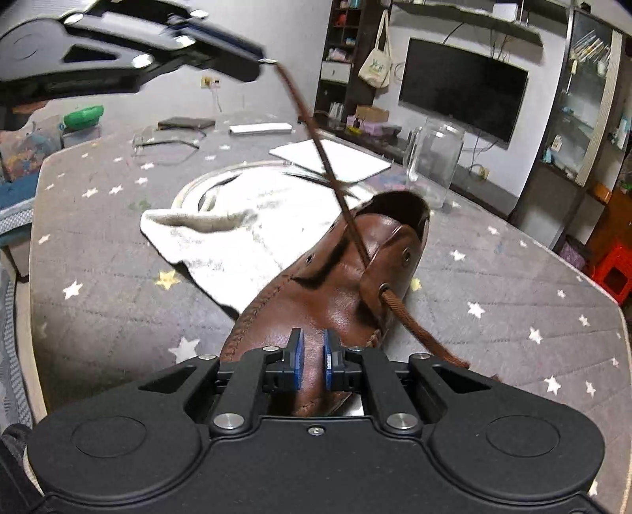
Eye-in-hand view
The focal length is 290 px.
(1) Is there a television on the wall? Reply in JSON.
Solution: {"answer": "yes"}
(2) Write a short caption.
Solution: Two grippers work on the lace of a brown leather shoe.
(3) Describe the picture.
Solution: A black gripper holds a brown leather shoe while another gripper pulls its lace above a table with a star-patterned cover, with a white cloth and a glass jar nearby.
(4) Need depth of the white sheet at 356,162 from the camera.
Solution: The depth is 55.1 cm.
